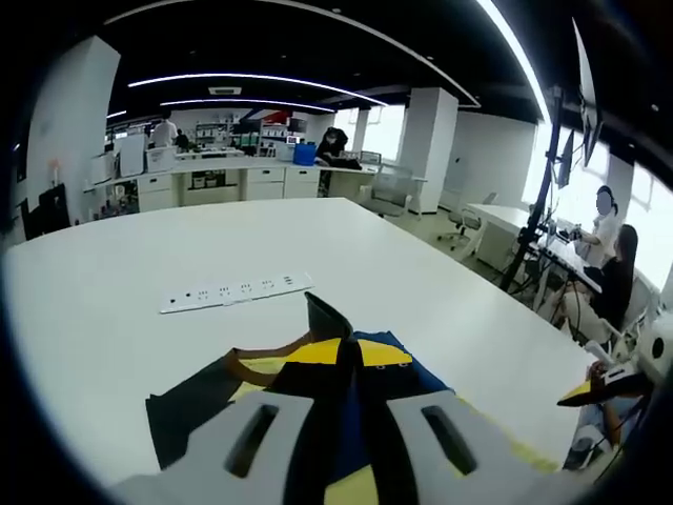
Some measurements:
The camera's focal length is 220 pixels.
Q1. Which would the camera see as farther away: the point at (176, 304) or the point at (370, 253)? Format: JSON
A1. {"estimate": "point at (370, 253)"}

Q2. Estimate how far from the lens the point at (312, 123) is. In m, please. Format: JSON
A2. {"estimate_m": 5.75}

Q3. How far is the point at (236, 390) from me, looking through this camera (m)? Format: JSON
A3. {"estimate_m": 0.19}

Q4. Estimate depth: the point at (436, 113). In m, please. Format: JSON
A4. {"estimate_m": 3.44}

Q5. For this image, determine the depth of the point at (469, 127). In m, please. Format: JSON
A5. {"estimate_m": 4.00}

